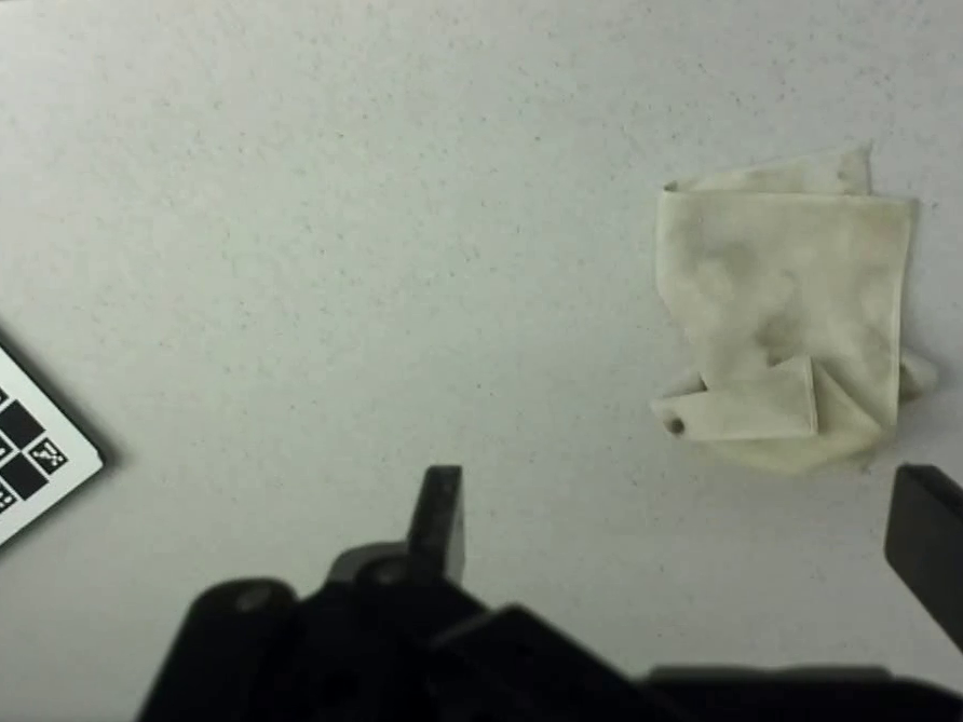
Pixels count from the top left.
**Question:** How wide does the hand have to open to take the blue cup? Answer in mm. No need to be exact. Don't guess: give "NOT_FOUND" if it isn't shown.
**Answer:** NOT_FOUND

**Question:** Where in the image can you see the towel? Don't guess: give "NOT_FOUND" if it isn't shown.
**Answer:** [780, 281]

